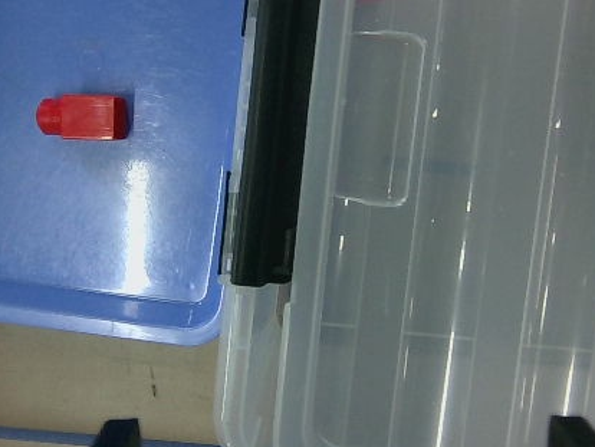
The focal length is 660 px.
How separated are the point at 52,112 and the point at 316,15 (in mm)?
229

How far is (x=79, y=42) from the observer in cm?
47.9

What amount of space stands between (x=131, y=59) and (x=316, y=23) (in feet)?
0.69

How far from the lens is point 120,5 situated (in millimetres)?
475

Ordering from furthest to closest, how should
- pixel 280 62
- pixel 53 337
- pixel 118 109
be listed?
pixel 53 337 > pixel 118 109 > pixel 280 62

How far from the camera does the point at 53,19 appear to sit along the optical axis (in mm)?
476

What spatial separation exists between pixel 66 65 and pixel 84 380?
23.9 cm

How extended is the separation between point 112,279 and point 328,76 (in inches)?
10.52

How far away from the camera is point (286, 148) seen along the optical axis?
325 mm

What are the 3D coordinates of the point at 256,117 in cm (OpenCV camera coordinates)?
(-2.0, -5.2, 32.0)

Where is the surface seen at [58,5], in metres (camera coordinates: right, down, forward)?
(-0.174, -0.159, 0.475)

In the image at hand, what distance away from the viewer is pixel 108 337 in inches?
20.14

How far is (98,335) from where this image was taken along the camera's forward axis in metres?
0.51

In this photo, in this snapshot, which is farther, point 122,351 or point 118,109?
point 122,351

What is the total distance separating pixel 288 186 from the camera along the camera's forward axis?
32.9 centimetres

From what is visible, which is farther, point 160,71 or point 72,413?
point 72,413

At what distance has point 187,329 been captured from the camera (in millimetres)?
490

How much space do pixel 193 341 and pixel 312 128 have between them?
8.98 inches

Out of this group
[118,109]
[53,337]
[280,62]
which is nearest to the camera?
[280,62]

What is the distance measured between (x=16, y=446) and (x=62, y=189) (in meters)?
0.20

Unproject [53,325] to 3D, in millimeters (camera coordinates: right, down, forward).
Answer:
(-176, 74, 487)

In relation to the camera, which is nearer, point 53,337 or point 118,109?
point 118,109

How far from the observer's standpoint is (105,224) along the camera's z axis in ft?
1.64
